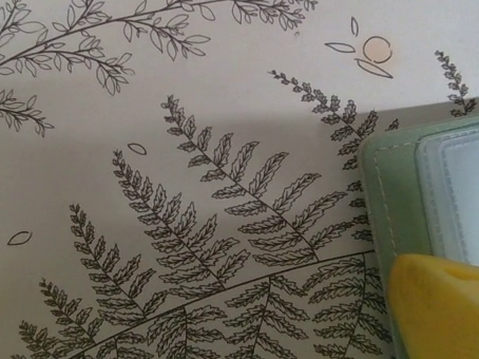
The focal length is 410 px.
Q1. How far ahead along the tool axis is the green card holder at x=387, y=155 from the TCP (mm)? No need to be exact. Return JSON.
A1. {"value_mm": 19}

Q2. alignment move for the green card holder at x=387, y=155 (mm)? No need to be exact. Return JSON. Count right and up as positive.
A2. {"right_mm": 49, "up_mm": 21}

